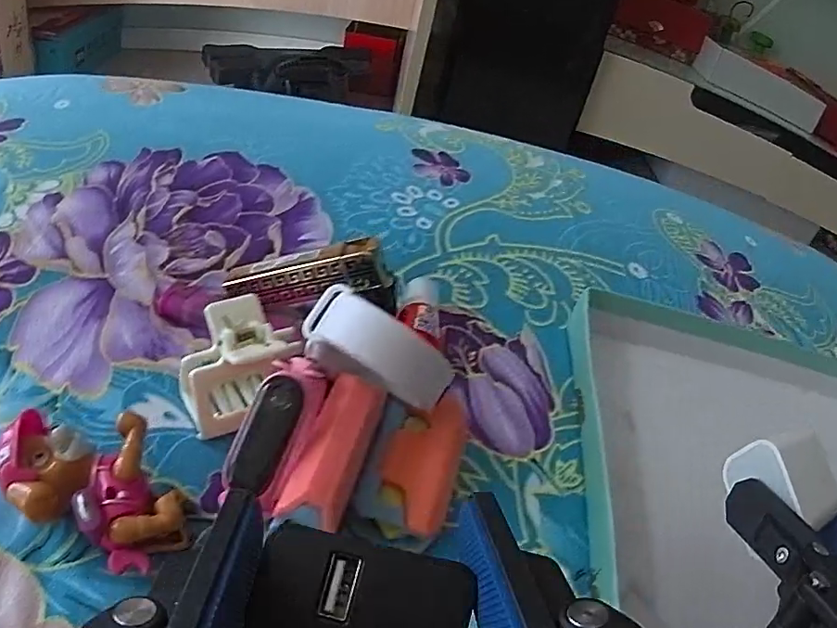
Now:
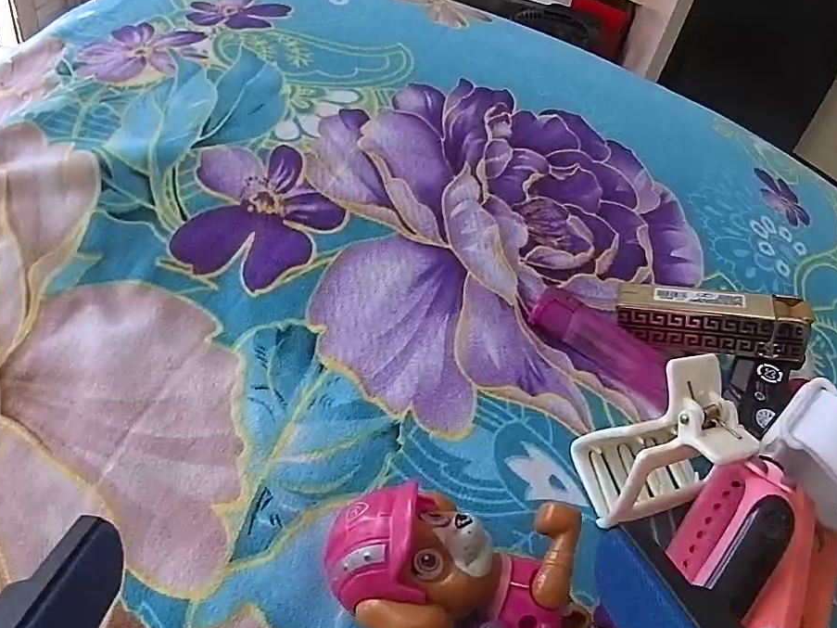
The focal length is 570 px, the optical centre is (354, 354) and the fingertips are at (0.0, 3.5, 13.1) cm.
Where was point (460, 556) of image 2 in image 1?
[56, 449]
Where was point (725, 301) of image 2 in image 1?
[302, 259]
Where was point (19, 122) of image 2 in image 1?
out of view
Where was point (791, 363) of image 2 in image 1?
[370, 290]
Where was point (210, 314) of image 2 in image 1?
out of view
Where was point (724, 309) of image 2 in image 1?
[304, 263]
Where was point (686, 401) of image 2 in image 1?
[223, 330]
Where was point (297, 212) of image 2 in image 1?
[4, 276]
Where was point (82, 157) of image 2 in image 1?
out of view
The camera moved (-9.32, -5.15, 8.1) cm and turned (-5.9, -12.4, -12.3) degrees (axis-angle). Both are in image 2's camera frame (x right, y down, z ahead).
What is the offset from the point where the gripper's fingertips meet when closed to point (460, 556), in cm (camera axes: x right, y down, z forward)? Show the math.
Same point in image 1: (56, 449)
Lens distortion: too large to triangulate
Depth by eye ≈ 12.4 cm
Right of the camera ≈ 2.4 cm
Down from the camera ≈ 4.7 cm
Offset = (right, down, depth) − fingertips = (2.4, 4.7, 12.4) − (0.0, 3.5, 13.1) = (2.4, 1.2, -0.7) cm
Between the fingers? maybe
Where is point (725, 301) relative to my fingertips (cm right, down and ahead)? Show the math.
Same point in image 1: (302, 259)
Lens distortion: too large to triangulate
Depth by eye ≈ 18.1 cm
Right of the camera ≈ 13.9 cm
Down from the camera ≈ -2.0 cm
Offset = (right, down, depth) − fingertips = (13.9, -2.0, 18.1) − (0.0, 3.5, 13.1) = (13.9, -5.5, 5.0) cm
Between the fingers? no
